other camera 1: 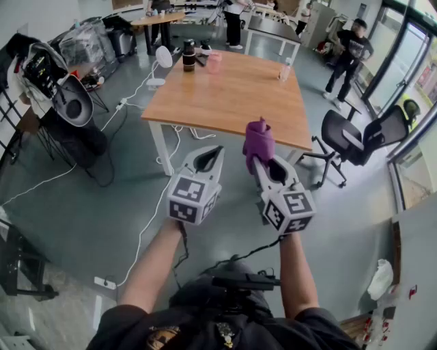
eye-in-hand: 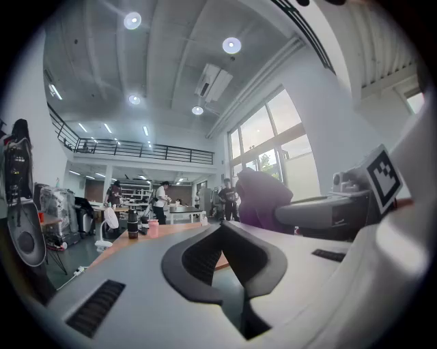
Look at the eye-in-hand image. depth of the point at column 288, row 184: 2.58 m
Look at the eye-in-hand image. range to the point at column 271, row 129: 3.06 m
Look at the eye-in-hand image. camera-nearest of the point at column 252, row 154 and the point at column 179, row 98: the point at column 252, row 154
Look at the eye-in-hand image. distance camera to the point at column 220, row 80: 3.05 m
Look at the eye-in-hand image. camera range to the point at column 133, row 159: 3.75 m
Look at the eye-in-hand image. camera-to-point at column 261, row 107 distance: 3.40 m
